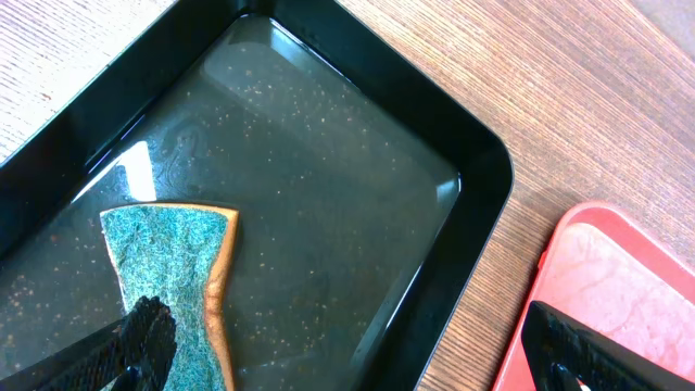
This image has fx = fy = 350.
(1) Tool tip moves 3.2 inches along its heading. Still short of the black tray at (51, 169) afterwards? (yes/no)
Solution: no
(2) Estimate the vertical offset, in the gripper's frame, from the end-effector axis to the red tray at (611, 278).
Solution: down: 4 inches
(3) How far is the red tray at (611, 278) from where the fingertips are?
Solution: 10 inches
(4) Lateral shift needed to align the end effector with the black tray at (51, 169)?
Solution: left: 5 inches
